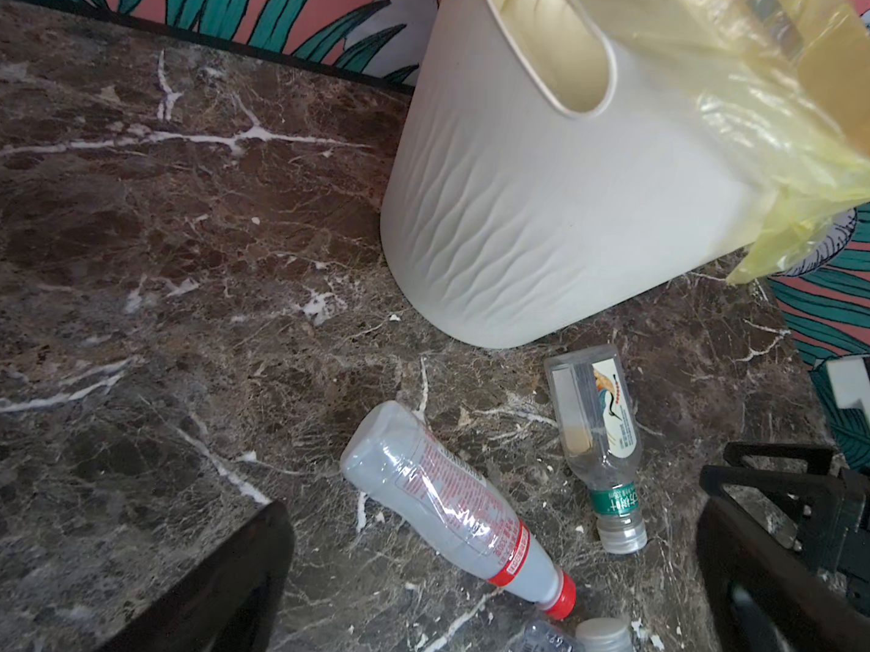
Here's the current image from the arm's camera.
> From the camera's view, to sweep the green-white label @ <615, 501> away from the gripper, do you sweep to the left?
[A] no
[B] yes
[A]
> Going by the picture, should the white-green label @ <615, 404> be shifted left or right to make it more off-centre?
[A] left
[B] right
[B]
